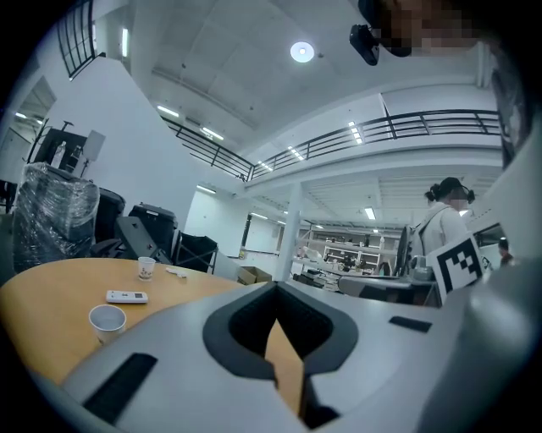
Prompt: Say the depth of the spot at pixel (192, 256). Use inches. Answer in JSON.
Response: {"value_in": 54.7}

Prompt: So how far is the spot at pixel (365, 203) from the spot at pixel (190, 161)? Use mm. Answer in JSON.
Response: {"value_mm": 4293}

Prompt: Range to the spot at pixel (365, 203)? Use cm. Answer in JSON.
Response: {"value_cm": 310.3}

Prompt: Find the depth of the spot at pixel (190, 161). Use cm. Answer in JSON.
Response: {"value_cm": 205.6}

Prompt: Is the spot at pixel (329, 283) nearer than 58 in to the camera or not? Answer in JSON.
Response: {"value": false}

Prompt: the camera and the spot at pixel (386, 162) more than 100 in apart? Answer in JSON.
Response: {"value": false}

